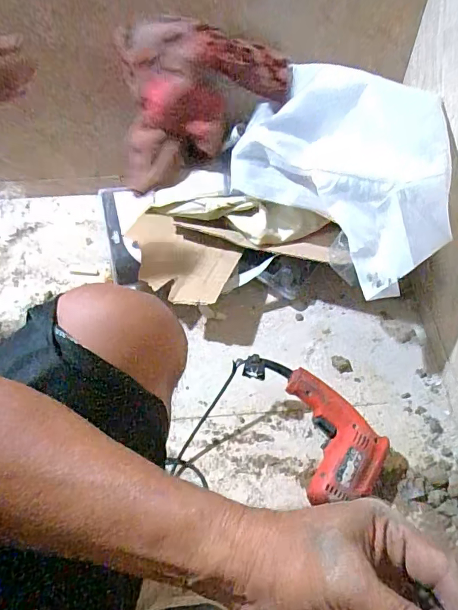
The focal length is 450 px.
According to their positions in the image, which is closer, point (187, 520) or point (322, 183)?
point (187, 520)

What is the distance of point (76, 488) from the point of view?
0.279 meters

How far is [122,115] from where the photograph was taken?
85.8cm

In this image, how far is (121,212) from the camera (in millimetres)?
947

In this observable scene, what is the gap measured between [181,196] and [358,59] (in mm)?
540

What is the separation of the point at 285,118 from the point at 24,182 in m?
0.621

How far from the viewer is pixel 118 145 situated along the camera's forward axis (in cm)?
91.2

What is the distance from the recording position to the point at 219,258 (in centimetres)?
87.1

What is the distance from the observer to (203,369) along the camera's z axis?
0.805 m

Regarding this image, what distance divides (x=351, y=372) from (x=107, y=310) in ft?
1.756

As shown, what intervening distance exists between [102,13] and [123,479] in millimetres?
698

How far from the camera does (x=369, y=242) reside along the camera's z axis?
691mm

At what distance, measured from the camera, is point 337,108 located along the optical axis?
72.2 centimetres

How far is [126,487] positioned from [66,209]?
911 millimetres

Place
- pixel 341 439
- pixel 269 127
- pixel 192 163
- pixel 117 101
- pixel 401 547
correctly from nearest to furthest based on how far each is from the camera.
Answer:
pixel 401 547 < pixel 341 439 < pixel 269 127 < pixel 117 101 < pixel 192 163

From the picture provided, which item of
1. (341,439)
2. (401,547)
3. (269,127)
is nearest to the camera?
(401,547)

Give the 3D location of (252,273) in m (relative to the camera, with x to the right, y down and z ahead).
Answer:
(0.045, -0.060, 0.844)

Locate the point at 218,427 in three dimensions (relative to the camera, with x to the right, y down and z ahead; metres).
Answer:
(-0.017, 0.206, 0.749)

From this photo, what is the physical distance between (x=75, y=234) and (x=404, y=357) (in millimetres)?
744

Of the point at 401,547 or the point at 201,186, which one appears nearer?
the point at 401,547

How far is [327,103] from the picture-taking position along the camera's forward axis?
2.349ft

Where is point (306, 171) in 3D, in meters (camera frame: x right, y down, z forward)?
(0.125, -0.215, 0.716)

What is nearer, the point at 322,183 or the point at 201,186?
the point at 322,183
